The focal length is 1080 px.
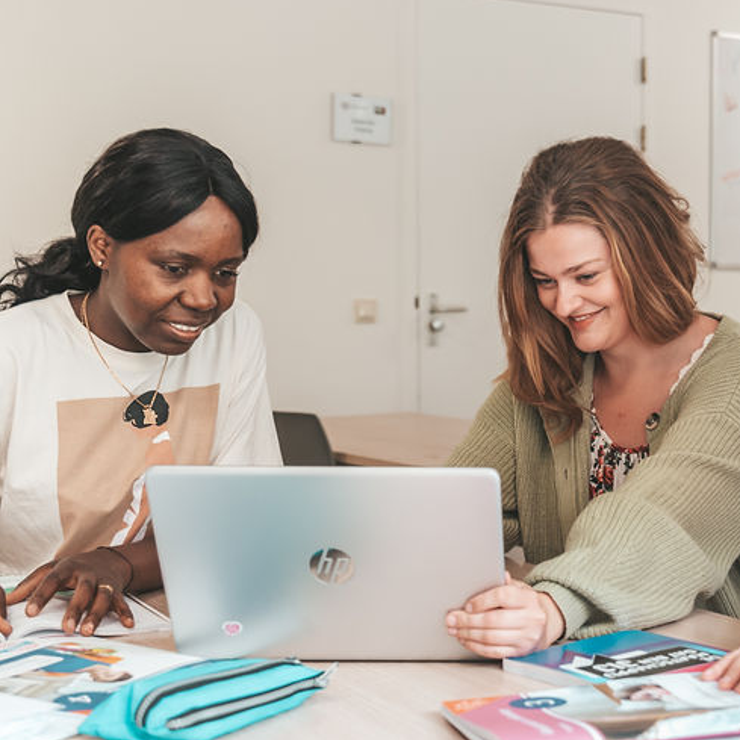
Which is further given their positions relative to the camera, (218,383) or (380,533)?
(218,383)

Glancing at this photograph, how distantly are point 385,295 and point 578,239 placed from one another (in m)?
2.48

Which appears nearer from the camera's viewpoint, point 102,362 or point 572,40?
point 102,362

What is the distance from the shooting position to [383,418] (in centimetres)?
342

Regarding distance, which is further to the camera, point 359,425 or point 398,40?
point 398,40

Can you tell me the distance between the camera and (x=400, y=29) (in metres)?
3.91

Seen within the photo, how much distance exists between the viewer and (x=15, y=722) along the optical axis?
81 centimetres

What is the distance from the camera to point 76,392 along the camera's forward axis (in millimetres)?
1451

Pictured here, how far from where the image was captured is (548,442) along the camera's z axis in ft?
5.22

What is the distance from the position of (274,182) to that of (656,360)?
2394 mm

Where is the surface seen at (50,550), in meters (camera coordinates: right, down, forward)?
(-0.44, 0.25, 1.46)

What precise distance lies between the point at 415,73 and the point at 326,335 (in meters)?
1.01

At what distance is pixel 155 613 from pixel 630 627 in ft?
1.71

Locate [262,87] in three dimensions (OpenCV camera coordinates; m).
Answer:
(-0.37, -0.96, 3.69)

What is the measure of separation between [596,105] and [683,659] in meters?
3.67

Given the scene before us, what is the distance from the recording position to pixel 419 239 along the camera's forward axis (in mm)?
3970

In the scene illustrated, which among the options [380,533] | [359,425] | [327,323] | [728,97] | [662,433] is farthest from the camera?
[728,97]

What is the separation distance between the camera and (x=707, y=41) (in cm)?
456

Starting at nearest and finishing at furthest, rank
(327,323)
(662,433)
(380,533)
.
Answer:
(380,533)
(662,433)
(327,323)

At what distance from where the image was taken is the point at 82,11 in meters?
3.42

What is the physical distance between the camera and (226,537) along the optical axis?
959mm

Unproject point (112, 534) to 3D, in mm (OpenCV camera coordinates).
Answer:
(-354, 227, 1470)

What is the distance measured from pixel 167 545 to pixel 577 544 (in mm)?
439
